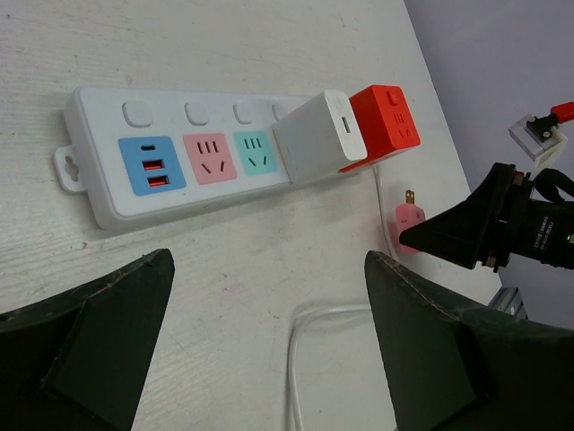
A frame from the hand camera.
The sideways direction that takes the gripper toward the red adapter at (x=386, y=121) is right.
The pink plug at (x=409, y=215) is offset from the red adapter at (x=386, y=121), in the camera's directions, by 58 millimeters to the right, 77 millimeters down and 106 millimeters forward.
